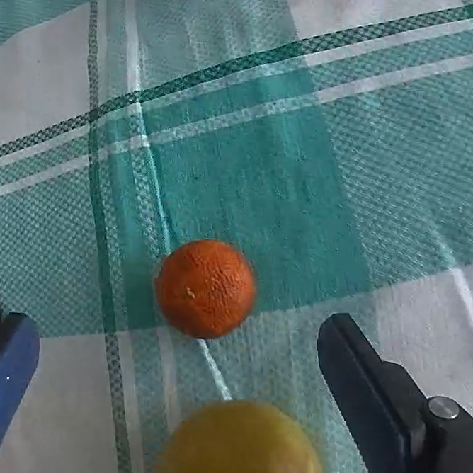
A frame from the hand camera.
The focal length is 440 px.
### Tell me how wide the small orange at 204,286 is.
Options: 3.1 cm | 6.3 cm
3.1 cm

